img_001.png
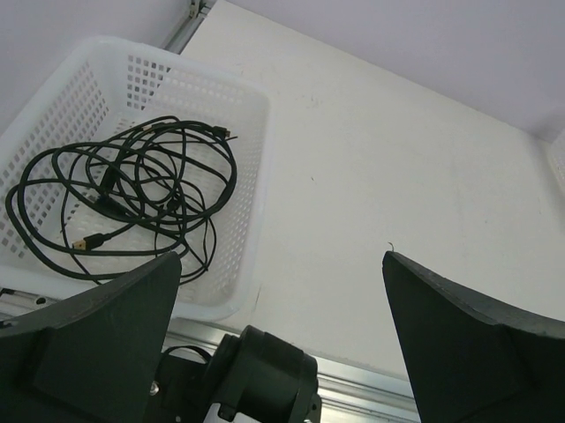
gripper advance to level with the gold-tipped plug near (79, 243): 5.5 in
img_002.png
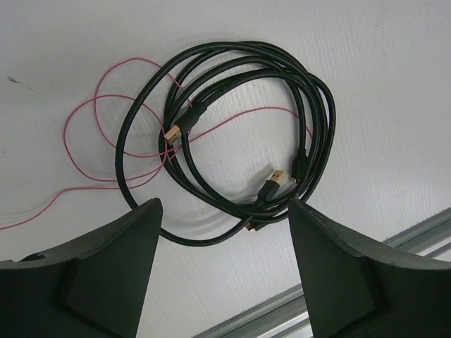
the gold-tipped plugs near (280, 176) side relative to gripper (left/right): right
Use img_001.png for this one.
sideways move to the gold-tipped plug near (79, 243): 8.3 in to the left
